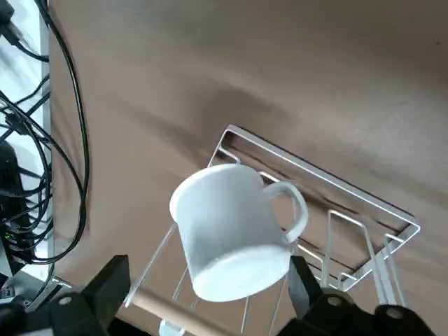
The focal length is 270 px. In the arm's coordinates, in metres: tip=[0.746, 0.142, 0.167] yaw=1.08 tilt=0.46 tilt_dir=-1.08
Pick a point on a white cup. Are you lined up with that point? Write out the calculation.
White cup: at (234, 234)
Where the gripper would land: (210, 259)
Error right in the picture ≈ 0.011 m
Error up in the picture ≈ 0.011 m
Picture right, in the arm's axes = (cos(yaw), sin(yaw)) = (cos(1.08), sin(1.08)) = (0.471, 0.882)
Picture up, in the arm's axes = (-sin(yaw), cos(yaw)) = (-0.882, 0.471)
Move = error right × picture right + error up × picture up = 0.011 × (0.471, 0.882) + 0.011 × (-0.882, 0.471) = (-0.005, 0.015) m
Target = tip + move = (0.746, 0.142) + (-0.005, 0.015) = (0.741, 0.157) m
Length of the move = √((-0.005)² + 0.015²) = 0.016 m
Lined up (within 0.02 m)? 0.016 < 0.02, so yes
